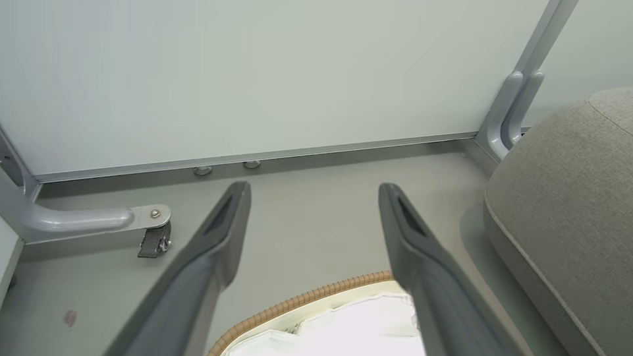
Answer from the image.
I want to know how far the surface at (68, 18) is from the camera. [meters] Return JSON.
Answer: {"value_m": 0.386}
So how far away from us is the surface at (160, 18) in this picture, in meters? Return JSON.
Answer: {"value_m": 0.421}
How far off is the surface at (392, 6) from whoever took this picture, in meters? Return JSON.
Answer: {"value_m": 0.509}
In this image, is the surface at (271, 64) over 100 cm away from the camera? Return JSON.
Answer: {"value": false}
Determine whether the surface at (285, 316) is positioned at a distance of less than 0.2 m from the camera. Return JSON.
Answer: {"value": false}
